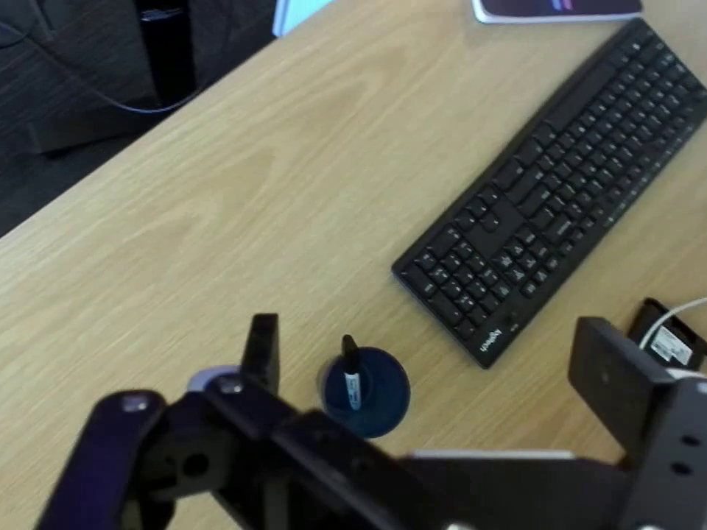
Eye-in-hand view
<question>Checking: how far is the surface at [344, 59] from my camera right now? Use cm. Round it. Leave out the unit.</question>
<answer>57</answer>
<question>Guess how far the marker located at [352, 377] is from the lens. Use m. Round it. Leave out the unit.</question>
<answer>0.47</answer>
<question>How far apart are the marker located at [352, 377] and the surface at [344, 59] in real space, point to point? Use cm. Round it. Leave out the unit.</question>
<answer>33</answer>
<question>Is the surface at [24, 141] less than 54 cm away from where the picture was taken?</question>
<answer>nope</answer>
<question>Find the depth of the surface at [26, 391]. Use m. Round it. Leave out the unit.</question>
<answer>0.46</answer>
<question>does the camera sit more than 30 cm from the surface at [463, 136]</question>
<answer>yep</answer>
